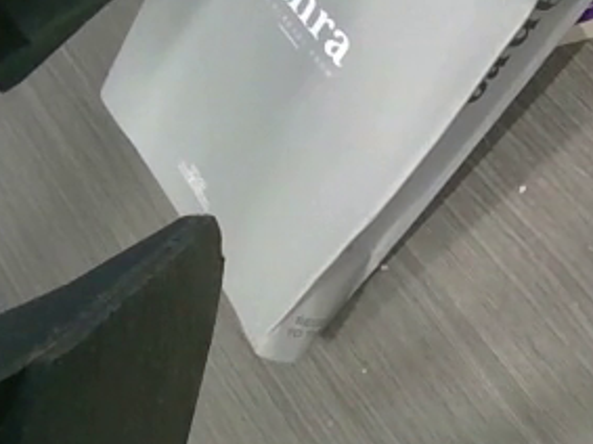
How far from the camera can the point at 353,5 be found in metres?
0.33

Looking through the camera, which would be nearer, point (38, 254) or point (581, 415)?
point (581, 415)

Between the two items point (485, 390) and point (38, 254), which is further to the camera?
point (38, 254)

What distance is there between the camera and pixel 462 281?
367mm

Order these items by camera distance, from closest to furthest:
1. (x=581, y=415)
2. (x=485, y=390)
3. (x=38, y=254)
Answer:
(x=581, y=415), (x=485, y=390), (x=38, y=254)

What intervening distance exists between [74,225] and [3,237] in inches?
2.59

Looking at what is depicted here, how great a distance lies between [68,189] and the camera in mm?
529

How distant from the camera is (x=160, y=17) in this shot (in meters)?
0.41

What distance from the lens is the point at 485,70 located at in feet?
0.97

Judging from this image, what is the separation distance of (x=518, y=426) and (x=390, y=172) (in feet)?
0.37

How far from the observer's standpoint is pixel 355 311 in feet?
1.32

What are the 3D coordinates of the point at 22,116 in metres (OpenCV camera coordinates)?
(-0.157, -0.063, 0.559)

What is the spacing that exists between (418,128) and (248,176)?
0.09m

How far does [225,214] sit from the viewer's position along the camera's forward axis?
0.40 meters

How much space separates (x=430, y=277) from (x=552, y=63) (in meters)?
0.10

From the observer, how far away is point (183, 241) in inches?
5.37

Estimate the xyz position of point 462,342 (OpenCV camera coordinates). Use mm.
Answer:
(68, 48, 367)

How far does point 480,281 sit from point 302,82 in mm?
106

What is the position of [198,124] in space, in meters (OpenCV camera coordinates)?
(-0.041, -0.043, 0.406)

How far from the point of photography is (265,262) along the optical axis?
385 mm

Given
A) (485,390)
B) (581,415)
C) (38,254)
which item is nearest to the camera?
(581,415)

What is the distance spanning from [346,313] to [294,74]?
111 mm

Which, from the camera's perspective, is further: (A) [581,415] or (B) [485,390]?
(B) [485,390]
